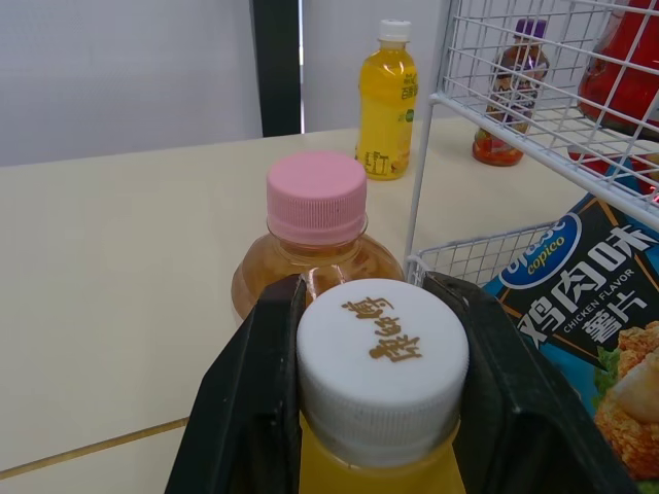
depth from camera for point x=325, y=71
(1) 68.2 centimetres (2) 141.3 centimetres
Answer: 1
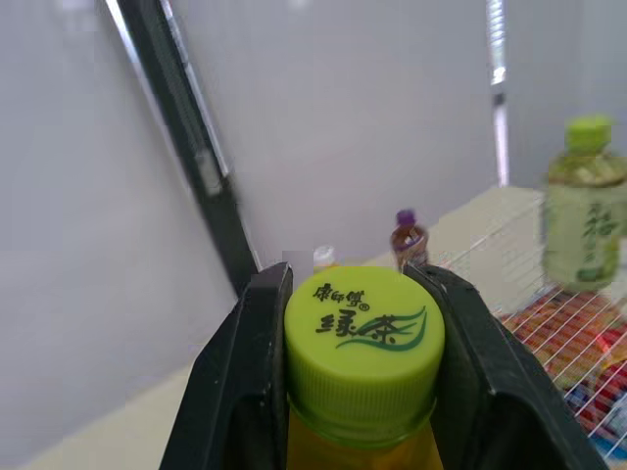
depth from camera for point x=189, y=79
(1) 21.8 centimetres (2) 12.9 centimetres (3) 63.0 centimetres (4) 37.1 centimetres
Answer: 3
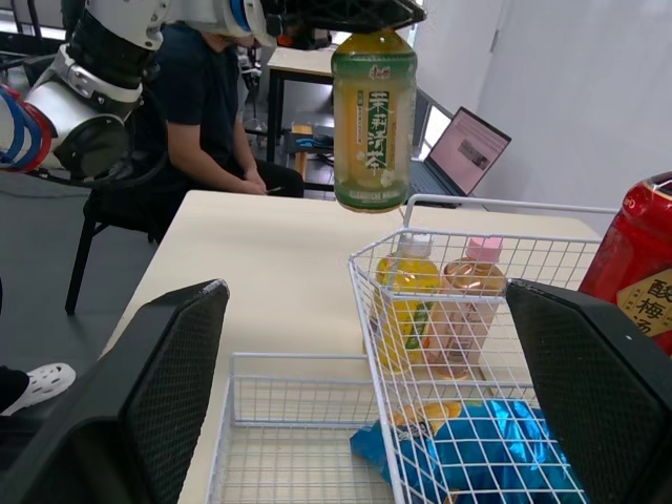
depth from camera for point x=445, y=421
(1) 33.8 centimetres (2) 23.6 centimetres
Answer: 2
